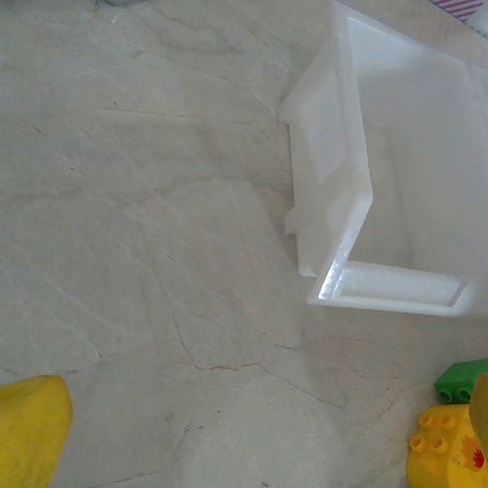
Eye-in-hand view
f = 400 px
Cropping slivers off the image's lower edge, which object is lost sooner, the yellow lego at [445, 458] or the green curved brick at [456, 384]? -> the yellow lego
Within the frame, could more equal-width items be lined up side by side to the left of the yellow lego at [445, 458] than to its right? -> yes
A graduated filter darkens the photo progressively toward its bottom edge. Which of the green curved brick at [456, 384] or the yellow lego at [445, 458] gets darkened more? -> the yellow lego
